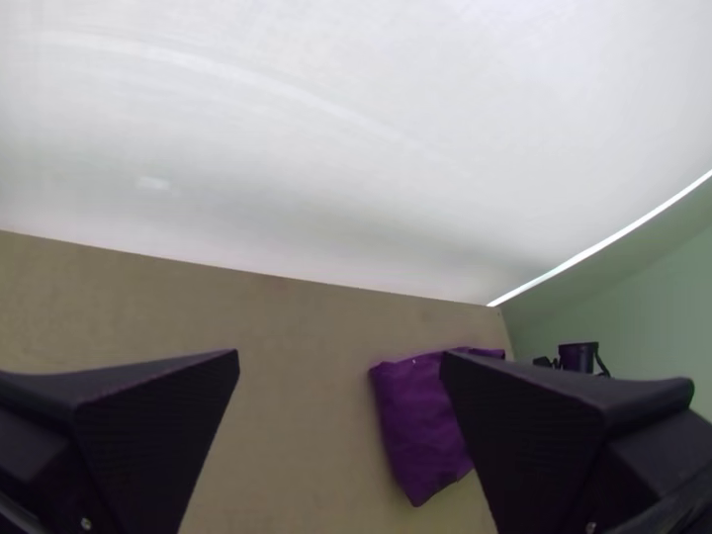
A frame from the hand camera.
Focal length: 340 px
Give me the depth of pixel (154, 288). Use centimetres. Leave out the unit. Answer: 35
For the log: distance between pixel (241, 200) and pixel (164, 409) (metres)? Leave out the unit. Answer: 0.37
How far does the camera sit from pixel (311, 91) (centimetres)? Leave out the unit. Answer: 28
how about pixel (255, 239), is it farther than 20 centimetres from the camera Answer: yes
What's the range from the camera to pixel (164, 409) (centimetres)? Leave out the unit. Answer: 6
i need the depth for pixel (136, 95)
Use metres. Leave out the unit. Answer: 0.23
